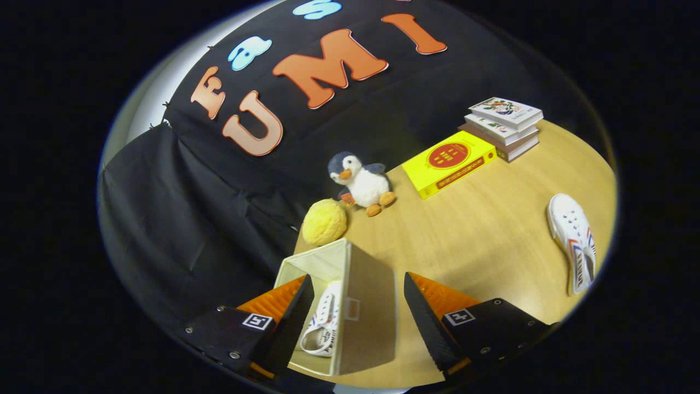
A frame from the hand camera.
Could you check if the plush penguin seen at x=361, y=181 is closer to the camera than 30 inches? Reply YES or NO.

YES.

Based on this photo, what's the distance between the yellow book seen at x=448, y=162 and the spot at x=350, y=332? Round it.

20 inches.

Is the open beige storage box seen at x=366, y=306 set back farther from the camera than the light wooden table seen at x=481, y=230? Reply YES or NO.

NO.

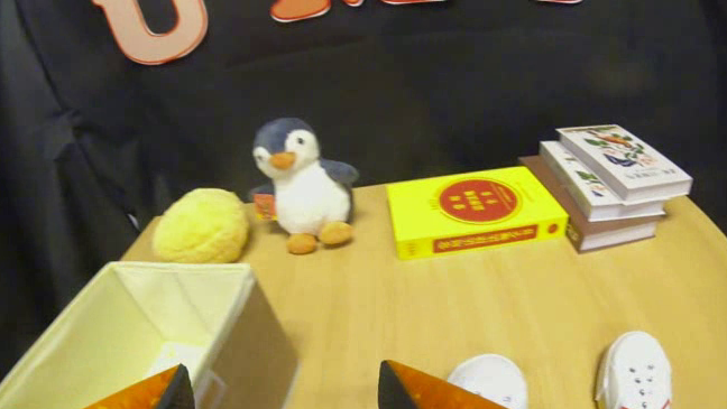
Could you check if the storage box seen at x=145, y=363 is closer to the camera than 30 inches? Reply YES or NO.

YES.

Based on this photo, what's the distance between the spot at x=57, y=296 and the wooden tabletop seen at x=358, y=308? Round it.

37 inches.

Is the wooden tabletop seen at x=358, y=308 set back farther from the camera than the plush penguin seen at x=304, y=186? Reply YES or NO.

NO.

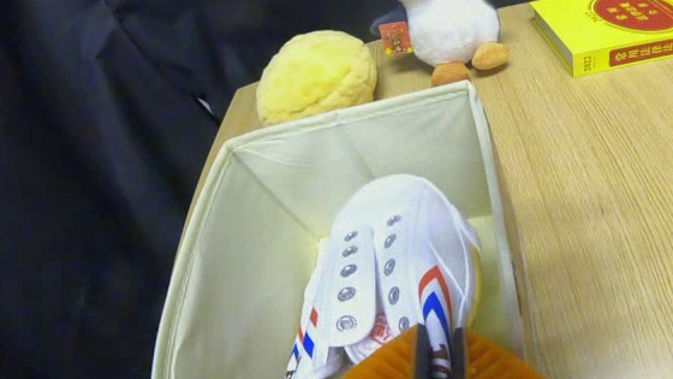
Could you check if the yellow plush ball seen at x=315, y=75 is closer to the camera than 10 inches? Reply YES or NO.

NO.

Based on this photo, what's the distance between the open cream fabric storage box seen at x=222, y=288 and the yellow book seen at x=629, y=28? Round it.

21 inches.

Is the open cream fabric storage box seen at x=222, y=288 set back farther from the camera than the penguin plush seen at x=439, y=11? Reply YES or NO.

NO.

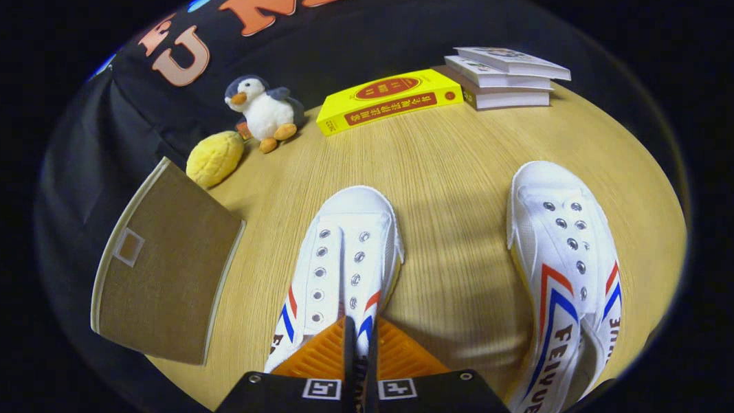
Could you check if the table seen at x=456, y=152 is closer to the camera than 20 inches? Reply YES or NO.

YES.

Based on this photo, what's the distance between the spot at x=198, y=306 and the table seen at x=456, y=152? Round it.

15 inches.

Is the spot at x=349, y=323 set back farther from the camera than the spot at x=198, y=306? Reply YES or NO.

NO.

